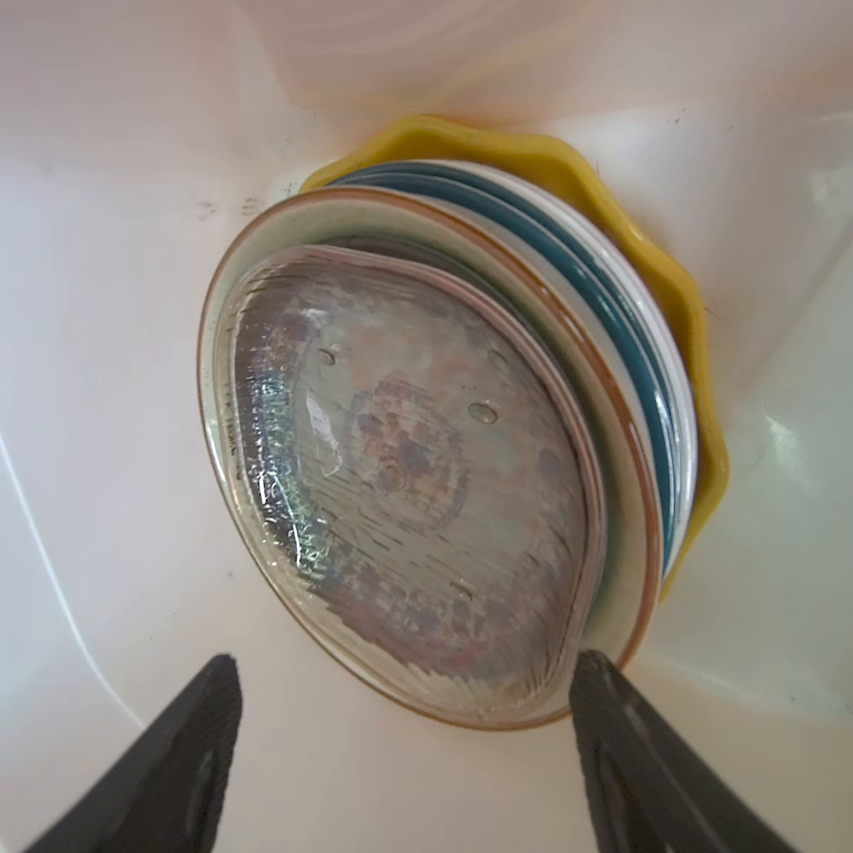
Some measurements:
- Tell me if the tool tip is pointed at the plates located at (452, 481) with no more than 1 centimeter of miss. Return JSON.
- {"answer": false}
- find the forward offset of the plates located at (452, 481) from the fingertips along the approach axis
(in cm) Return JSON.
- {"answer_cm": 7.7}
